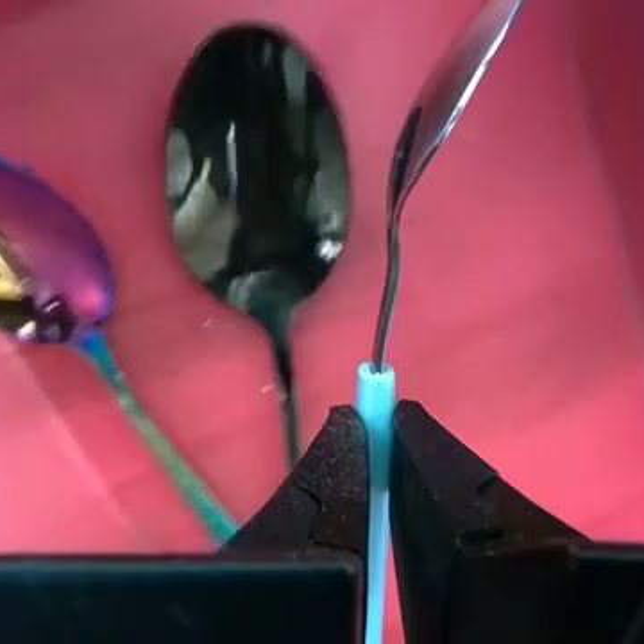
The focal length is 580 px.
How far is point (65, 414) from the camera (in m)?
0.150
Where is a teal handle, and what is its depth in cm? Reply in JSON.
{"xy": [219, 521], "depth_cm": 16.6}
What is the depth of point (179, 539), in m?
0.166
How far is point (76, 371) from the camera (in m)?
0.148
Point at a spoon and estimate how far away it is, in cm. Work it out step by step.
Position in the image: (258, 152)
Opposite edges: (177, 245), (342, 245)
Size in the image = 342 - 177 = 165 px
Actual size ≈ 3.7 cm
Depth = focal length × actual size / size in the image = 580 × 3.7 / 165 = 13.0 cm
